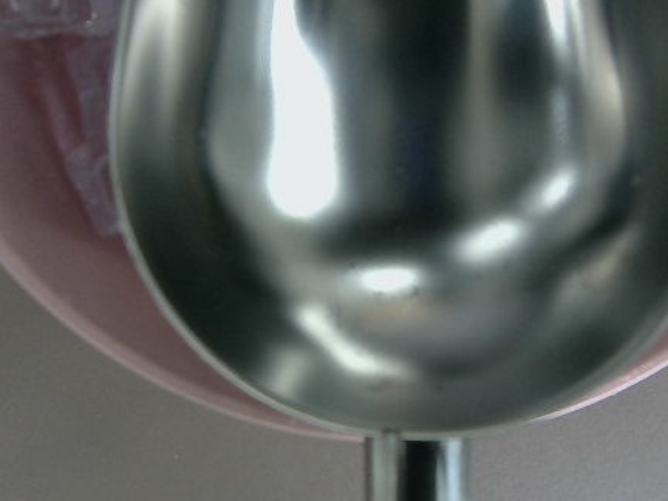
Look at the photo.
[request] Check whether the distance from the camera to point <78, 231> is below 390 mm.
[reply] Yes.
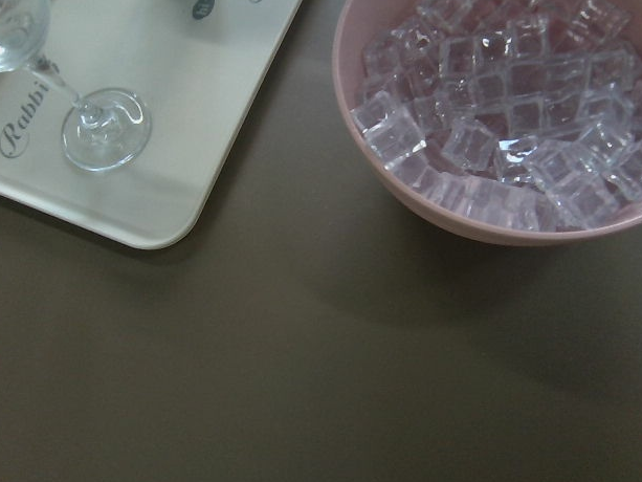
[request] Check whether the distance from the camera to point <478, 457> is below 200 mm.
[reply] No.
